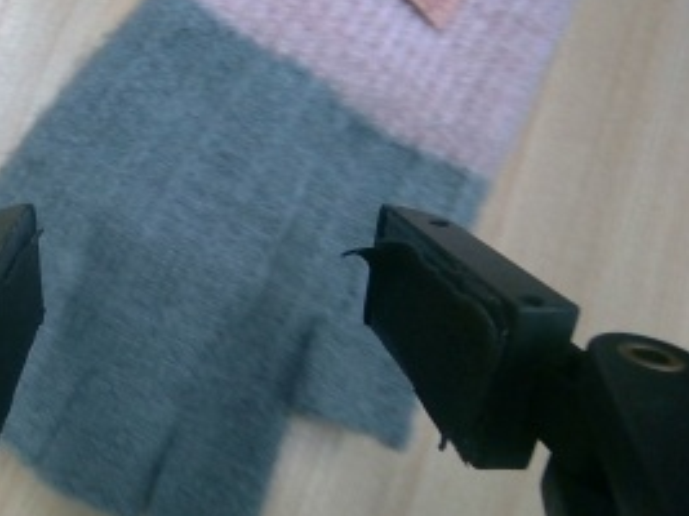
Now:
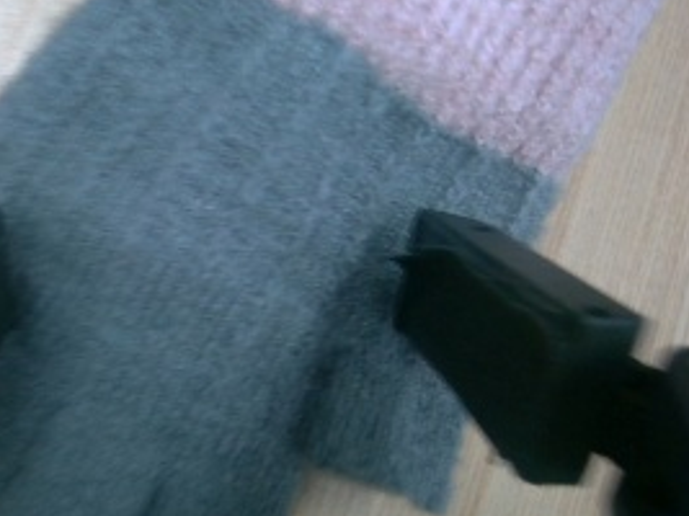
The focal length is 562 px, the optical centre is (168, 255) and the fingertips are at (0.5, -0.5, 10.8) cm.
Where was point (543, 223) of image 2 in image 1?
[477, 212]
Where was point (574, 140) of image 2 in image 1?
[496, 145]
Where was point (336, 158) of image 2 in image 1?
[309, 165]
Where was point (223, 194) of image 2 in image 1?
[221, 196]
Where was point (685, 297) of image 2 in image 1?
[601, 280]
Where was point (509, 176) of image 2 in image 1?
[447, 175]
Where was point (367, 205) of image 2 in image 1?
[335, 201]
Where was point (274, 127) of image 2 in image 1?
[259, 142]
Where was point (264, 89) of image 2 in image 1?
[250, 112]
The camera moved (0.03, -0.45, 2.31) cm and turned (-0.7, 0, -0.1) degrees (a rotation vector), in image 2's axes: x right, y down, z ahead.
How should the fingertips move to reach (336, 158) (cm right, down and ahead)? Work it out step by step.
Match in image 1: (309, 165)
Lens distortion: small
Corrected for the turn = (309, 165) rotated by (0.7, 0, 0.1) degrees = (309, 158)
Disparity in x = 309 − 336 = -27 px
Pixels from centre = 309 − 168 = 141 px
Depth = (focal length × move right − pixels from centre × move ahead) ÷ disparity = (562 × 0.03 − 141 × 2.31) ÷ (-27) = (16.86 − 325.71) ÷ (-27) = -308.85 ÷ (-27) = 11.4 cm
Right of the camera = (x − centre x) × depth ÷ focal length = (336 − 168) × 11.4 ÷ 562 = 3.4 cm
Down from the camera = (y − centre y) × depth ÷ focal length = (158 − 255) × 11.4 ÷ 562 = -2.0 cm
Offset = (right, down, depth) − fingertips = (3.4, -2.0, 11.4) − (0.5, -0.5, 10.8) = (2.9, -1.5, 0.6) cm
Would closing now pinch that exact spot? maybe
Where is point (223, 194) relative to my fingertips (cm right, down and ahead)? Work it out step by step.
Match in image 1: (221, 196)
Lens distortion: small
Corrected for the turn = (221, 196) rotated by (0.7, 0, 0.1) degrees = (221, 189)
Disparity in y = 189 − 194 = -5 px, too small to triangulate
Depth ≈ 10.4 cm
Right of the camera = (x − centre x) × depth ÷ focal length = (223 − 168) × 10.4 ÷ 562 = 1.0 cm
Down from the camera = (y − centre y) × depth ÷ focal length = (194 − 255) × 10.4 ÷ 562 = -1.1 cm
Offset = (right, down, depth) − fingertips = (1.0, -1.1, 10.4) − (0.5, -0.5, 10.8) = (0.5, -0.6, -0.4) cm
Would closing now pinch that exact spot? yes
